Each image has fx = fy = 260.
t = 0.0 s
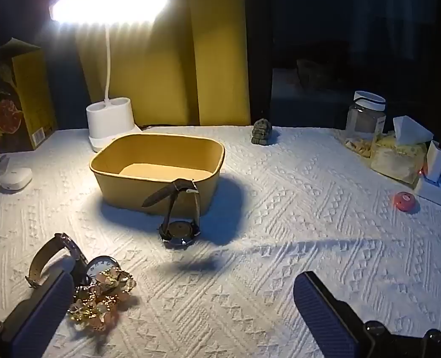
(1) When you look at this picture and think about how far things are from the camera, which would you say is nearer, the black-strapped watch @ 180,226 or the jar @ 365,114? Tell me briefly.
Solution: The black-strapped watch is nearer the lens.
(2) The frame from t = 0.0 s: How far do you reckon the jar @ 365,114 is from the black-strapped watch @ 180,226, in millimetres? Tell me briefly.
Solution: Around 389 mm, point to point.
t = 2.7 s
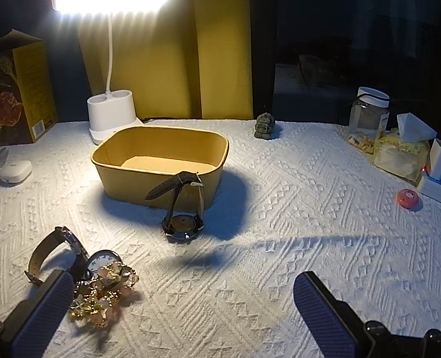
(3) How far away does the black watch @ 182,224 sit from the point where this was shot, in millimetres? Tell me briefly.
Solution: Depth: 282 mm.
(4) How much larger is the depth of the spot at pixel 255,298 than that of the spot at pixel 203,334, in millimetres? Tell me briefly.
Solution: It's 32 mm farther away.
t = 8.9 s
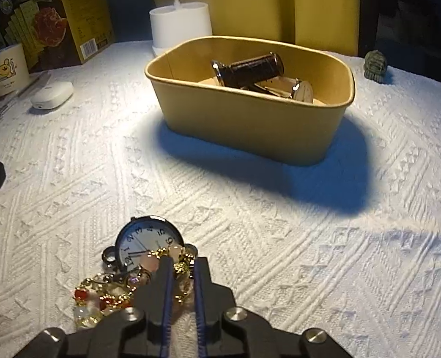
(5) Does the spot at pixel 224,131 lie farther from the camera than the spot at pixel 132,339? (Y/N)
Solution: Y
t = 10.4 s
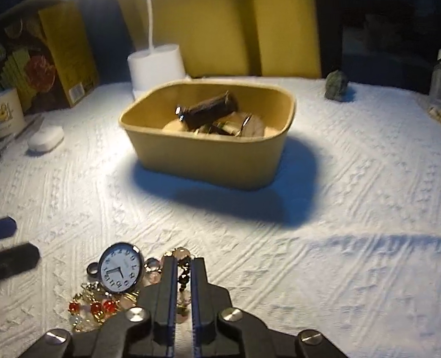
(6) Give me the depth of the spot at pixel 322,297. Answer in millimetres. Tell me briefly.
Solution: Maybe 149 mm.
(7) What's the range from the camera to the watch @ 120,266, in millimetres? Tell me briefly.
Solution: 166 mm or so.
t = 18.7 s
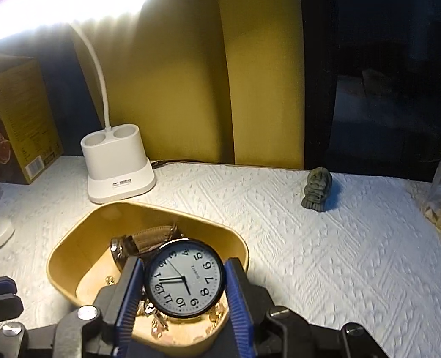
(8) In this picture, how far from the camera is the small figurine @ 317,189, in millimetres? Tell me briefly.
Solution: Roughly 304 mm from the viewpoint.
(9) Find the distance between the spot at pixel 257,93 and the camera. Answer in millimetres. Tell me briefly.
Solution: Looks like 326 mm.
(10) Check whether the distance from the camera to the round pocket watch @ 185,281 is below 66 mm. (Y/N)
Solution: N
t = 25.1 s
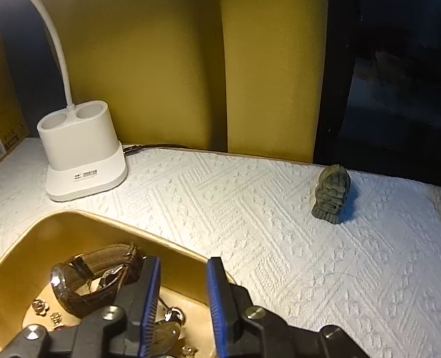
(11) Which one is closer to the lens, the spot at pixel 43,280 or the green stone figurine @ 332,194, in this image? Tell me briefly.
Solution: The spot at pixel 43,280, by the look of it.
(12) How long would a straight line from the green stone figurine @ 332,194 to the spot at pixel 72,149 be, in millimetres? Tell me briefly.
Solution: approx 284 mm
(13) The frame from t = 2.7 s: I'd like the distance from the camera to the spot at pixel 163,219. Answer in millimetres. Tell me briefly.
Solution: The depth is 290 mm.
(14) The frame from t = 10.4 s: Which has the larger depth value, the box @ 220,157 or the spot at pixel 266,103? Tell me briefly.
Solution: The spot at pixel 266,103, by depth.
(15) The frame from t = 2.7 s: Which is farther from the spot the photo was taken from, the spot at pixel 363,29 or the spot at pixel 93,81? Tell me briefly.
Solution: My answer is the spot at pixel 363,29.
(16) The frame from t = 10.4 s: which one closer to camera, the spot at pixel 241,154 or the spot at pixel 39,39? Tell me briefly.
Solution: Closer: the spot at pixel 241,154
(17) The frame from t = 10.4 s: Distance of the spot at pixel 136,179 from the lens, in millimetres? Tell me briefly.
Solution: Somewhere near 254 mm.
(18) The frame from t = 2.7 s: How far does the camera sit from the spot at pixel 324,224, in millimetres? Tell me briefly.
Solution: I'd estimate 290 mm.
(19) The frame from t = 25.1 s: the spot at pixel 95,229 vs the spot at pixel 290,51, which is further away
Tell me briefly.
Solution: The more distant is the spot at pixel 290,51.
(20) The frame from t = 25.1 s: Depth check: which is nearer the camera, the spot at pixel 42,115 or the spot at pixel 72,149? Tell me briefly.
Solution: The spot at pixel 72,149 is the nearer one.
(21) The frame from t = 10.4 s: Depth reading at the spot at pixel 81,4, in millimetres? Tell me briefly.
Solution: Maybe 396 mm.
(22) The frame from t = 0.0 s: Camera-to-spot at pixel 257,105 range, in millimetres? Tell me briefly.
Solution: The spot at pixel 257,105 sits about 552 mm away.
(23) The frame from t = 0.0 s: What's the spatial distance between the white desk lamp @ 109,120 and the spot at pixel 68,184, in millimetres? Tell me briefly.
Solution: Approximately 163 mm.
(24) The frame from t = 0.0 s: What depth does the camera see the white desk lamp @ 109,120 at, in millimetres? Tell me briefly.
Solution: About 460 mm.
